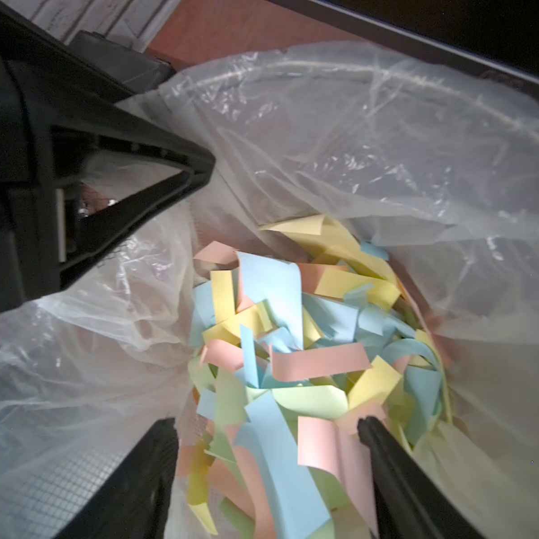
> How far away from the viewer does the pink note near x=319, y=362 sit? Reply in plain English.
About 19.2cm.
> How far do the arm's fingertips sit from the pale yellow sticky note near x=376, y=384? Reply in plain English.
11.4cm, roughly.
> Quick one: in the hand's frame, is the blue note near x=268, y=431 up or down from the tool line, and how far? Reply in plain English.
The up/down offset of the blue note near x=268, y=431 from the tool axis, in the gripper frame, is 7.2cm down.
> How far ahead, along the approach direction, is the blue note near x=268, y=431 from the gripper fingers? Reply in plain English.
5.5cm from the fingertips.
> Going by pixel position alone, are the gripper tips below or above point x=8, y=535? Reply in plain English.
In the picture, the gripper tips are above point x=8, y=535.
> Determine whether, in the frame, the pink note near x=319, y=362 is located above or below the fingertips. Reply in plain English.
The pink note near x=319, y=362 appears above the fingertips in the frame.
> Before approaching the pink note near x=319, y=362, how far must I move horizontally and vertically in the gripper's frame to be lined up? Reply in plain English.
The in-plane displacement from the gripper axis to the pink note near x=319, y=362 amounts to 3.1cm to the right and 5.0cm down.
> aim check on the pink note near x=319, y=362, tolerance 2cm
no
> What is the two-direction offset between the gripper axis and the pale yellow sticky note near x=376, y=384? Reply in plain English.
Move the gripper 6.6cm to the right and 5.7cm down.
